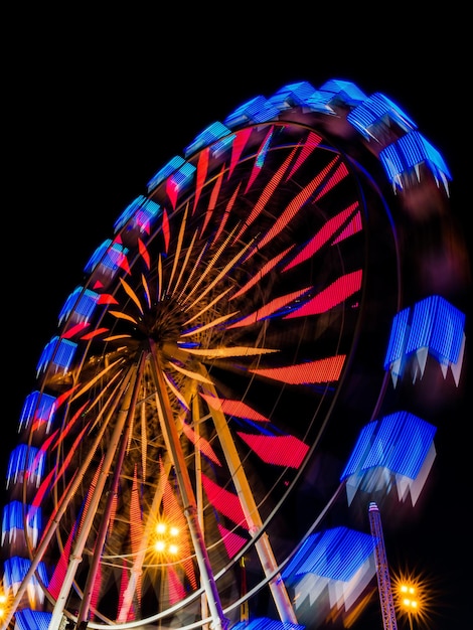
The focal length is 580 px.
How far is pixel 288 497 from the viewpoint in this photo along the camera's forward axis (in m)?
6.86

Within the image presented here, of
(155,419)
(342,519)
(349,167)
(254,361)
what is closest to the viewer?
(342,519)

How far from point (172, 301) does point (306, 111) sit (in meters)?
3.95

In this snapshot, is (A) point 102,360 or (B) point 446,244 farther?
(A) point 102,360

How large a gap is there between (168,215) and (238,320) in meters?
3.30

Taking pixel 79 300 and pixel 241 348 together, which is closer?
pixel 241 348

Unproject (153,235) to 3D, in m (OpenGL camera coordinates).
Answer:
(-1.76, 1.67, -12.34)

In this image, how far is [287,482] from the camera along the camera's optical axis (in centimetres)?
717

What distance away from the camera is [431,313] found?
21.6 feet

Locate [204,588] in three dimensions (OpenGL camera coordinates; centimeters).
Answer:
(-37, -315, -672)

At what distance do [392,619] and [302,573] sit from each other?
475 centimetres

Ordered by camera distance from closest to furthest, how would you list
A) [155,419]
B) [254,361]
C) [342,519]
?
[342,519] < [254,361] < [155,419]

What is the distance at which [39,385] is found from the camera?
11.9 m

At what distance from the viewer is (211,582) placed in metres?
6.55

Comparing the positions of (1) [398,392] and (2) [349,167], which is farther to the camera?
(2) [349,167]

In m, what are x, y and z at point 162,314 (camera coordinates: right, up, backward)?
(-1.30, 0.01, -10.22)

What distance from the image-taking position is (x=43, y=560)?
33.7ft

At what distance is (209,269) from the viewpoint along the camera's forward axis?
1060 centimetres

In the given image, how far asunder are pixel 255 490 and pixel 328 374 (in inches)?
121

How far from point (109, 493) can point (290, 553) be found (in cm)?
280

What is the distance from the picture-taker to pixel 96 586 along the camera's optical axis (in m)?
10.7

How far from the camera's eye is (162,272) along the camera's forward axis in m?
11.6

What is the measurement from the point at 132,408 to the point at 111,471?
3.18m
